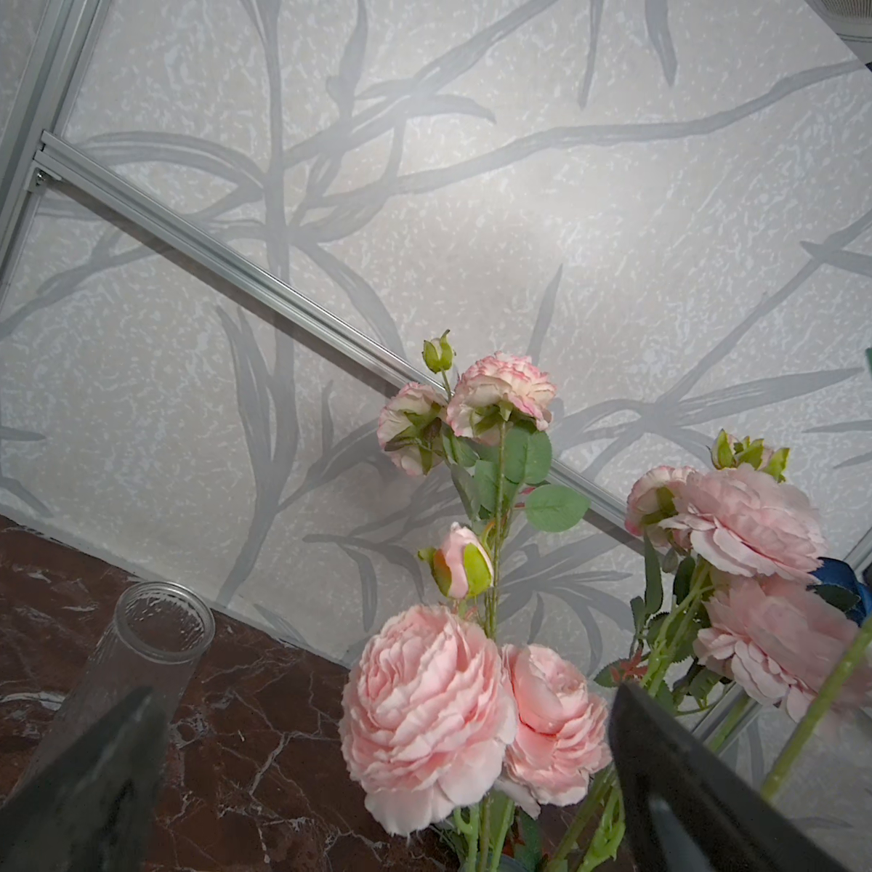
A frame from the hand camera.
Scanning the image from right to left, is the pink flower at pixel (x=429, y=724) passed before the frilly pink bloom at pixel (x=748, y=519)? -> no
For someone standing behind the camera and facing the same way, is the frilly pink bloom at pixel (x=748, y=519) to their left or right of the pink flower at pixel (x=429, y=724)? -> right
